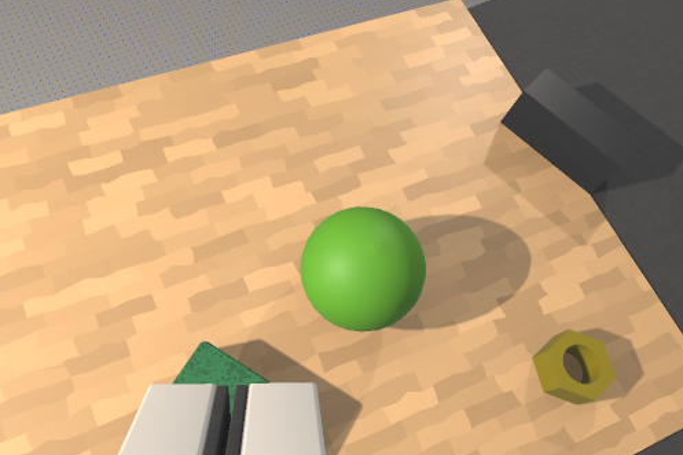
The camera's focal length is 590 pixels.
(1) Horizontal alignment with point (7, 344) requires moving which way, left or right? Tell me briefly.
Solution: Easy: left.
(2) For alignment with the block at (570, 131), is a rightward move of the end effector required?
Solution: Yes
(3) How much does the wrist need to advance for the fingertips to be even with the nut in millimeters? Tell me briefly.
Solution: 247 mm from the fingertips.
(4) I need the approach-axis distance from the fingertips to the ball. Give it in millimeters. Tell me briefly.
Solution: I'd say 216 mm.
